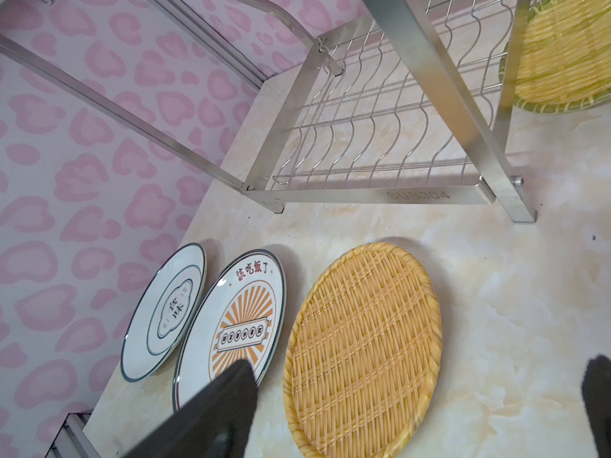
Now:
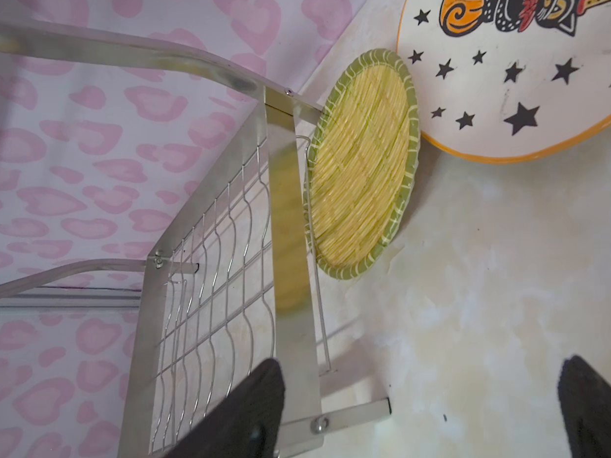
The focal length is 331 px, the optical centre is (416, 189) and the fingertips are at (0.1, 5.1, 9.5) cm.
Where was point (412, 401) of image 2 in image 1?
[562, 220]
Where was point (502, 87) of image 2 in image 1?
out of view
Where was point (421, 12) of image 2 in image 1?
out of view
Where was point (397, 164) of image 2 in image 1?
out of view
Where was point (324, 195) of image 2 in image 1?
[527, 52]
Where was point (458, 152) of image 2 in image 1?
out of view
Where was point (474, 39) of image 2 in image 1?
out of view
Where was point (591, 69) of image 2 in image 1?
out of view
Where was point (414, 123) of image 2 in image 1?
out of view
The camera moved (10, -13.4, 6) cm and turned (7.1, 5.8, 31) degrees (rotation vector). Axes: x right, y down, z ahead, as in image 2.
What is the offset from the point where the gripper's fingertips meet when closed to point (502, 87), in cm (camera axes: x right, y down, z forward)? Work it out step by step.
In image 1: out of view, so can't triangulate
Depth by eye ~ 21.6 cm
Right of the camera ~ 5.6 cm
Down from the camera ~ -6.2 cm
From the fingertips = (right, down, depth) - fingertips = (5.6, -6.2, 21.6) - (0.1, 5.1, 9.5) = (5.5, -11.3, 12.1) cm
Would the fingertips close on that exact spot? no
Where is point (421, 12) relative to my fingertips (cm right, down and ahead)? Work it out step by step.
In image 1: out of view, so can't triangulate
Depth by eye ~ 27.8 cm
Right of the camera ~ 0.4 cm
Down from the camera ~ -13.9 cm
From the fingertips = (right, down, depth) - fingertips = (0.4, -13.9, 27.8) - (0.1, 5.1, 9.5) = (0.3, -19.0, 18.3) cm
Would the fingertips close on that exact spot? no
